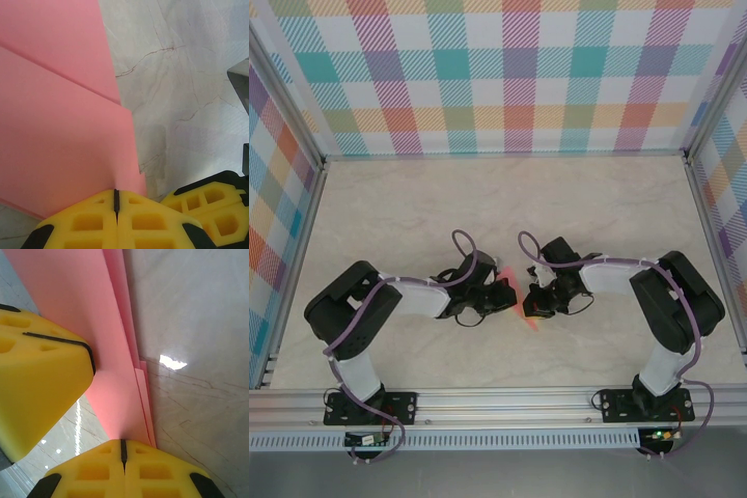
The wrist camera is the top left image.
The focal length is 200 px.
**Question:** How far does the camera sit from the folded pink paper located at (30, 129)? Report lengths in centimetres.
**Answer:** Around 6.5 centimetres.

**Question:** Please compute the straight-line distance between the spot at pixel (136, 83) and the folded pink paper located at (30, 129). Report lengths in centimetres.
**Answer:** Around 5.5 centimetres.

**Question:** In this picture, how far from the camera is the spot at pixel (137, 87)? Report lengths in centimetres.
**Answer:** Around 10.1 centimetres.

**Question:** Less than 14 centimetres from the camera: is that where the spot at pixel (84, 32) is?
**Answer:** Yes.

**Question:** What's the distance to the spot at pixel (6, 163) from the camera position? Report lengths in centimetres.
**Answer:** Around 6.1 centimetres.

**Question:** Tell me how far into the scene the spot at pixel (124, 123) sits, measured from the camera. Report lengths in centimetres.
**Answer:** Around 9.7 centimetres.

